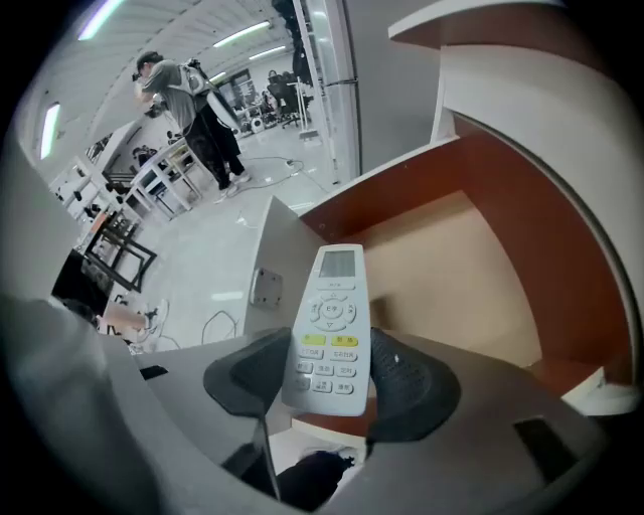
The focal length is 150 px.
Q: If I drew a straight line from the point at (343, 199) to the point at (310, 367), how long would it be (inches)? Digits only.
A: 8.4
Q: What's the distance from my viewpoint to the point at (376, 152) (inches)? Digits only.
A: 19.6
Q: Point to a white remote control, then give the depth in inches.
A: (330, 327), 3.7in
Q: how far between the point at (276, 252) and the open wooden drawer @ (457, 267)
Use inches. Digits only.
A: 9.4
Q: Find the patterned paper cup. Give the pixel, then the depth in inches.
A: not in the image
